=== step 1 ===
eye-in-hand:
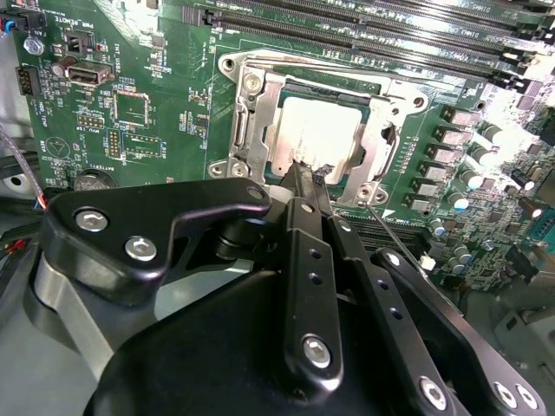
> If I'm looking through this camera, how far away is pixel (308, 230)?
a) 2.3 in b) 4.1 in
b
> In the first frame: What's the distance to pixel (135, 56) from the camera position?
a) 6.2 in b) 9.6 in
a
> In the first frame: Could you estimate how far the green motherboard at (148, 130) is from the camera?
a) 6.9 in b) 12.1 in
a
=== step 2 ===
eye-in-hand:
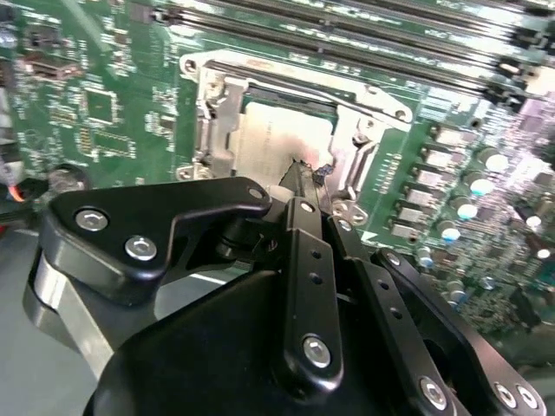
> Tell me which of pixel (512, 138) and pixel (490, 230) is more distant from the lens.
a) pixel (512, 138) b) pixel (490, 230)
b
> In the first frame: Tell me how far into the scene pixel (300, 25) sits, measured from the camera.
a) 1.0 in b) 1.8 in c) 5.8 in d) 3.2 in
c
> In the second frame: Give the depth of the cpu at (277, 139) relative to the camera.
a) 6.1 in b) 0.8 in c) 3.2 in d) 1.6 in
a
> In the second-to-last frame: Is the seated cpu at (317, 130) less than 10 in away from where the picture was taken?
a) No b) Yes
b
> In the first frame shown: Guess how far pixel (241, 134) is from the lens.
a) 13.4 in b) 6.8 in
b
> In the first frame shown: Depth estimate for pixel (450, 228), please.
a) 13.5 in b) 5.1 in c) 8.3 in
c
